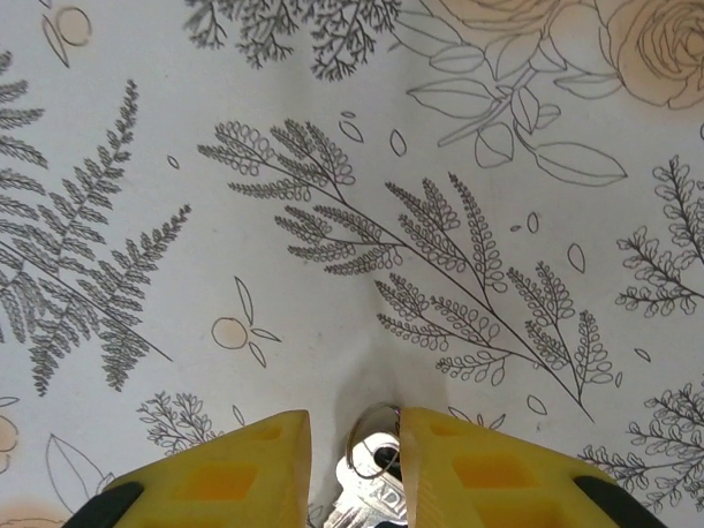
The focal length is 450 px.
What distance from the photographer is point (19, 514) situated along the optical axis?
118 millimetres

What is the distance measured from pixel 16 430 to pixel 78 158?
0.072 meters

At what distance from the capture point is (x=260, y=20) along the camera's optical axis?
0.300 ft

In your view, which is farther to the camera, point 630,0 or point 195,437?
point 195,437

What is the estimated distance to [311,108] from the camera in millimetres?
95

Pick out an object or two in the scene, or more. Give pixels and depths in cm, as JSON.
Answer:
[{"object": "silver key", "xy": [370, 490], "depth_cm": 11.5}]

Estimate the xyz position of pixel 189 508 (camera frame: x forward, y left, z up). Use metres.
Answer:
(0.059, 0.021, -0.032)

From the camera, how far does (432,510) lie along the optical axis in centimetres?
6.3

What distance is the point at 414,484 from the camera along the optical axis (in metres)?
0.078

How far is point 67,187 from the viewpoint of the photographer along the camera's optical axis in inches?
3.92

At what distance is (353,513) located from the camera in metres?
0.116

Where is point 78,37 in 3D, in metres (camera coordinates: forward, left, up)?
(0.093, 0.057, 0.048)

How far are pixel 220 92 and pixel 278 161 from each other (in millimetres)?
19

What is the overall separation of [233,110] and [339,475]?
0.298 ft

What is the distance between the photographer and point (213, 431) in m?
0.112

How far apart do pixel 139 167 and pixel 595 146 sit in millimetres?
99
